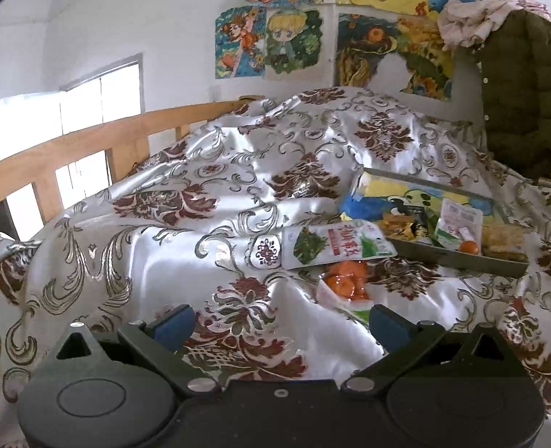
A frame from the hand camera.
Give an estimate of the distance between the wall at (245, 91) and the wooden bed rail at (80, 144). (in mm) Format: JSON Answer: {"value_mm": 964}
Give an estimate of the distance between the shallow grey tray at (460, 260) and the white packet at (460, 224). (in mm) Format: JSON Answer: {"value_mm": 102}
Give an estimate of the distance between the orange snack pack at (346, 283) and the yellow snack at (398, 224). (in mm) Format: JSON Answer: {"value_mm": 214}
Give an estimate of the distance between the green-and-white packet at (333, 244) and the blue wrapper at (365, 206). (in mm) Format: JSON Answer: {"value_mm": 202}
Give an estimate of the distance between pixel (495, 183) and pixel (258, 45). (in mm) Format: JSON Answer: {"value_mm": 1127}
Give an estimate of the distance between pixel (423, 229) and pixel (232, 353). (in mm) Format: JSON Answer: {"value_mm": 387}
